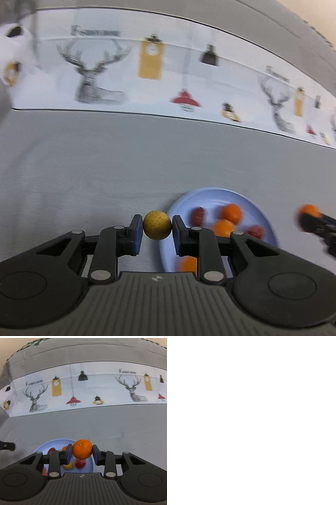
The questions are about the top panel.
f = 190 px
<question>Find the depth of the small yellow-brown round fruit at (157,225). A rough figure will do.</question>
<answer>Close to 0.14m.</answer>
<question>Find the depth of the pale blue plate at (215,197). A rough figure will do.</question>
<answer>Close to 0.31m.</answer>
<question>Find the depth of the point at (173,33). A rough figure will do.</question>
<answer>Close to 0.44m.</answer>
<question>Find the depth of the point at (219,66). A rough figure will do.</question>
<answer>Close to 0.51m.</answer>
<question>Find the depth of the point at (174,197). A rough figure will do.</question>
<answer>Close to 0.31m.</answer>
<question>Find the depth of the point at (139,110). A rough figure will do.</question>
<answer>Close to 0.43m.</answer>
